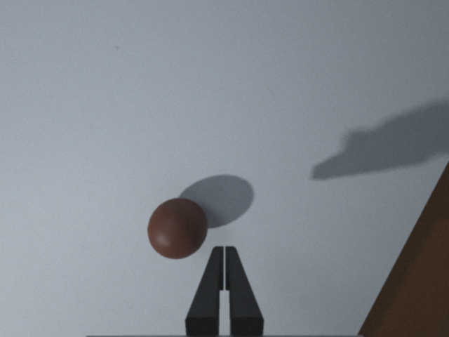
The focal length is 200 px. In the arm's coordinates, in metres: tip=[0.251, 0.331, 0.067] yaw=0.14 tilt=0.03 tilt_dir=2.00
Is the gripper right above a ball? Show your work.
Ball: at (177, 228)
Where the gripper would land: (225, 205)
Error right in the picture ≈ -0.041 m
Error up in the picture ≈ 0.004 m
Picture right, in the arm's axes = (cos(yaw), sin(yaw)) = (cos(0.14), sin(0.14)) = (0.990, 0.140)
Picture up, in the arm's axes = (-sin(yaw), cos(yaw)) = (-0.140, 0.990)
Move = error right · picture right + error up · picture up = -0.041 · (0.990, 0.140) + 0.004 · (-0.140, 0.990) = (-0.041, -0.002) m
Target = tip + move = (0.251, 0.331) + (-0.041, -0.002) = (0.210, 0.329) m
Length of the move = √((-0.041)² + (-0.002)²) = 0.041 m
Lined up (within 0.02 m)? 0.041 ≥ 0.02, so no
